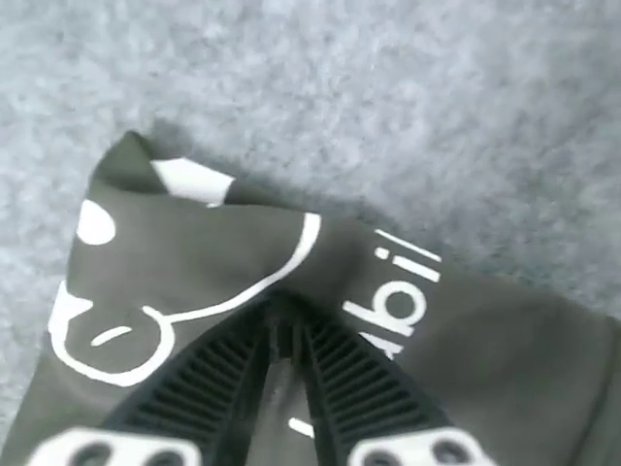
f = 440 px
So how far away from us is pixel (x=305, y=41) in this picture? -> 10.9 centimeters or so.
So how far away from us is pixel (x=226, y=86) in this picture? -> 11.2 centimeters or so.
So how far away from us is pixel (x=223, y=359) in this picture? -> 10.1 centimeters or so.
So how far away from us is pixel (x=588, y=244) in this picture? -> 12.6 centimeters or so.
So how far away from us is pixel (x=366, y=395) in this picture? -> 9.1 centimeters or so.
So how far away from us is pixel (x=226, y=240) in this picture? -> 11.6 centimeters or so.
